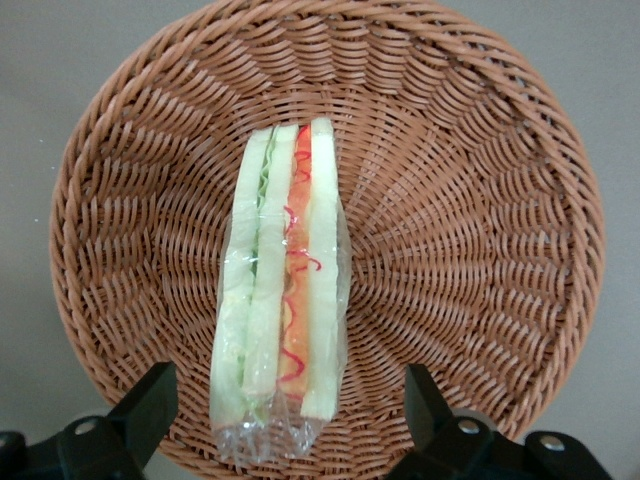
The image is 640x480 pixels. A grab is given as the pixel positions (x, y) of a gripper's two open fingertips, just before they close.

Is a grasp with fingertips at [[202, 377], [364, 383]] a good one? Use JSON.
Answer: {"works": true}

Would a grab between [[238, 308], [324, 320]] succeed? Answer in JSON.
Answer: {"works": false, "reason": "too_narrow"}

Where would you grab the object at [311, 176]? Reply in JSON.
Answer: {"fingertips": [[202, 298], [360, 330]]}

